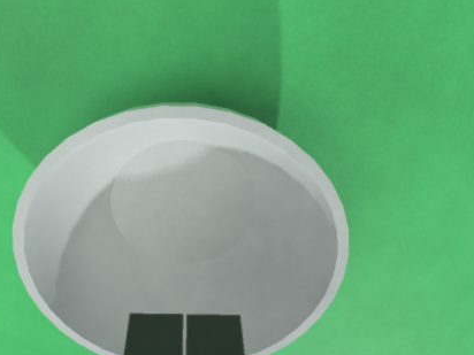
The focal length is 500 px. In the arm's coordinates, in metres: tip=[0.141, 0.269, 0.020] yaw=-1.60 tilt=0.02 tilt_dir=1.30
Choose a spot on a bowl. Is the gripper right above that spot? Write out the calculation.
Bowl: at (180, 228)
Going straight down, the gripper lands at: (189, 199)
Error right in the picture ≈ -0.003 m
Error up in the picture ≈ -0.012 m
Picture right, in the arm's axes = (cos(yaw), sin(yaw)) = (cos(-1.60), sin(-1.60)) = (-0.029, -1.000)
Picture up, in the arm's axes = (-sin(yaw), cos(yaw)) = (1.000, -0.029)
Move = error right · picture right + error up · picture up = -0.003 · (-0.029, -1.000) + (-0.012) · (1.000, -0.029) = (-0.012, 0.003) m
Target = tip + move = (0.141, 0.269) + (-0.012, 0.003) = (0.129, 0.272) m
Length of the move = √((-0.012)² + 0.003²) = 0.012 m
Lined up (within 0.02 m)? 0.012 < 0.02, so yes
